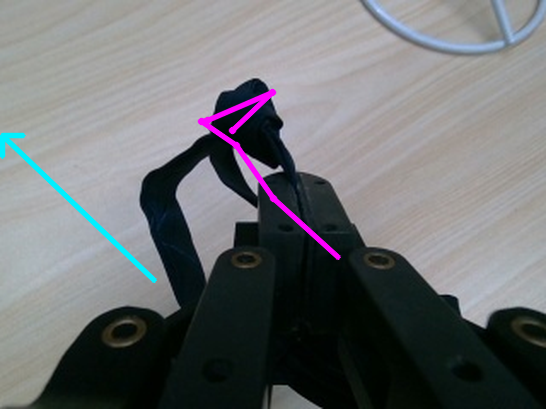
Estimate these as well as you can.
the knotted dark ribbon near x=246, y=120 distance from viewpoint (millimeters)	124
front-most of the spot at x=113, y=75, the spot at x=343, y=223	spot at x=343, y=223
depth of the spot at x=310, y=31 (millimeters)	232
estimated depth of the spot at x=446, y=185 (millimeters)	206
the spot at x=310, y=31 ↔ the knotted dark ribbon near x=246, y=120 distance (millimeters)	138
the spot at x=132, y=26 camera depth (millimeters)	224
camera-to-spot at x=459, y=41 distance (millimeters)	238
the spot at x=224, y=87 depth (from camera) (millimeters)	215
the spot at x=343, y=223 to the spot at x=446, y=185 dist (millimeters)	140
